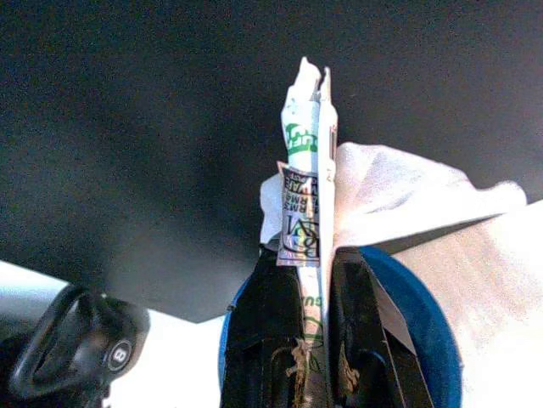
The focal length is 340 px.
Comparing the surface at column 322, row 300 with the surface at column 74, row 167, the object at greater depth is the surface at column 74, row 167.
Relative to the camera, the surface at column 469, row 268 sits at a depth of 598 millimetres.
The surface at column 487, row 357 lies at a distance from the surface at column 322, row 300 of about 608 millimetres.
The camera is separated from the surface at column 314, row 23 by 219 millimetres.
